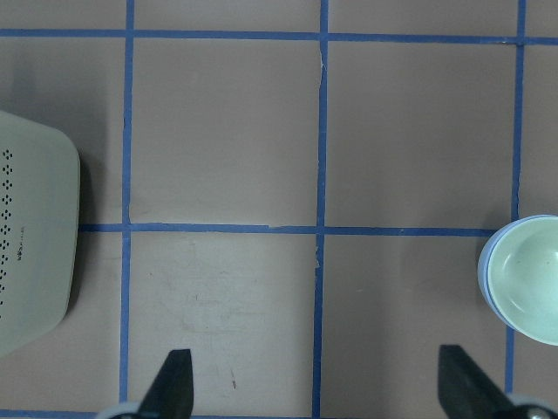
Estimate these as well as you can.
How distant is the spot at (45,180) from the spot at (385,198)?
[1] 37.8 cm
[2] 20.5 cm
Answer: 1
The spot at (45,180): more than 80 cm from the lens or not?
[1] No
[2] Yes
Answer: 1
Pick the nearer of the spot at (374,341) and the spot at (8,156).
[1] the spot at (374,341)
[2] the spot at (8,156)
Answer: 2
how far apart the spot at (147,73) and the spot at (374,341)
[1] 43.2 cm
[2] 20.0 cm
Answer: 1
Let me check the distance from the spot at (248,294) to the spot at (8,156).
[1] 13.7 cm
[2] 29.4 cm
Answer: 2
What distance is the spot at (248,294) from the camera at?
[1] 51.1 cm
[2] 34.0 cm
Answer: 1
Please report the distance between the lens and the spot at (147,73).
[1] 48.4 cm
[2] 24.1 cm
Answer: 1
